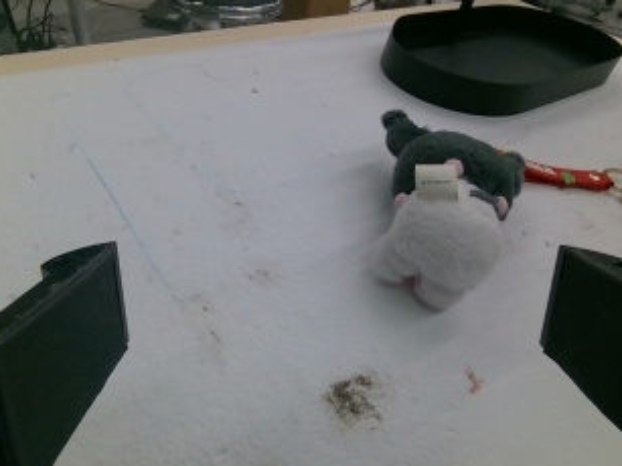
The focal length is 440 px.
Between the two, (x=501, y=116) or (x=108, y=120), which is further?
(x=501, y=116)

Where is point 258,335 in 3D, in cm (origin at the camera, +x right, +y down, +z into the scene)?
(-2.4, 4.6, 19.5)

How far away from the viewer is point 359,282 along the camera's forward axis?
22.6cm

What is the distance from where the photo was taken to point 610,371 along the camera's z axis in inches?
3.01

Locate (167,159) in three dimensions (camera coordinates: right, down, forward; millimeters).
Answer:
(-92, -47, 277)

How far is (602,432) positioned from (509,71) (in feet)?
1.270

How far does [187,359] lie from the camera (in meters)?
0.181

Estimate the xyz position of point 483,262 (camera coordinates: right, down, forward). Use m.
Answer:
(0.074, 0.013, 0.194)

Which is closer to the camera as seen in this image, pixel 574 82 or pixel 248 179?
pixel 248 179

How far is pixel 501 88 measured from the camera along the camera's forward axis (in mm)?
366

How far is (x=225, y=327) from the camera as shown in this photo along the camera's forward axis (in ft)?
0.639

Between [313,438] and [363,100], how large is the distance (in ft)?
0.932

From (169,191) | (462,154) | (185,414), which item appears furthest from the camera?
(169,191)

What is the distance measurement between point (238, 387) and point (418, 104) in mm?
296

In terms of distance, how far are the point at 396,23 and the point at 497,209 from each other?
29.1 cm

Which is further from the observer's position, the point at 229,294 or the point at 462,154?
the point at 462,154

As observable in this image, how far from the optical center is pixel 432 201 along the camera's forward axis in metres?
0.195

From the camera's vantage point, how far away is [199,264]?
0.219 meters

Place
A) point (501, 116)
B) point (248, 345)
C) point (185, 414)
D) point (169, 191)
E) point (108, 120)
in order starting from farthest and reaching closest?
point (501, 116), point (108, 120), point (169, 191), point (248, 345), point (185, 414)

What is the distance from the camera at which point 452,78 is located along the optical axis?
365 millimetres

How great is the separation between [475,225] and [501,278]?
0.068m

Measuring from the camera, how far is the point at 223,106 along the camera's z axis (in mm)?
336

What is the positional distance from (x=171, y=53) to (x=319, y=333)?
0.309 metres
